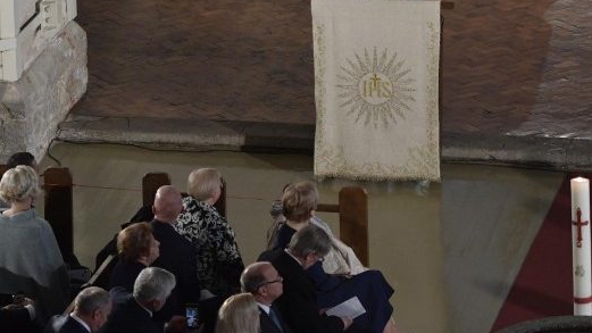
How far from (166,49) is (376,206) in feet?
18.2

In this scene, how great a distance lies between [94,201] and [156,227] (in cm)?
505

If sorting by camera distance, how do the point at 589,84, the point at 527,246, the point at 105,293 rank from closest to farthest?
the point at 105,293, the point at 527,246, the point at 589,84

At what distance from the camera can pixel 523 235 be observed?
20.1 meters

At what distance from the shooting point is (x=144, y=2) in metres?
28.0

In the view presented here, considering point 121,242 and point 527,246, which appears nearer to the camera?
point 121,242

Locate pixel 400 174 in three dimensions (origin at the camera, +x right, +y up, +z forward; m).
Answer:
(0.64, -0.05, 21.38)

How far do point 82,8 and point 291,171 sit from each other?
19.2 ft

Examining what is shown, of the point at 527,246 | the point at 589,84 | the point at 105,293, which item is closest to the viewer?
the point at 105,293

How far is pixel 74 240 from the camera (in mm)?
20286

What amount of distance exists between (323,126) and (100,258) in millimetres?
4039

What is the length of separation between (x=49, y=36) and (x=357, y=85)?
2746 millimetres

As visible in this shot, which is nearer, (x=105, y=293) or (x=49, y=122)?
(x=105, y=293)

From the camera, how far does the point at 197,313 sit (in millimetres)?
15130

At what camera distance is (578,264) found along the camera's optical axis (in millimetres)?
11893

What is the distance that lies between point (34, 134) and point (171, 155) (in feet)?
3.49

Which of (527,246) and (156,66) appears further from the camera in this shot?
(156,66)

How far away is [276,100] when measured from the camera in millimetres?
24294

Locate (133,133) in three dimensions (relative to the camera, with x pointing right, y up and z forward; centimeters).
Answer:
(-107, 22, 2320)

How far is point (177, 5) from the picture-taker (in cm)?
2794

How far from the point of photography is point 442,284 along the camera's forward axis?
19.0 m

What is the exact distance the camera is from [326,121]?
21.4 m

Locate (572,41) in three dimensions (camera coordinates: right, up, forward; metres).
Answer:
(2.03, 0.92, 25.82)
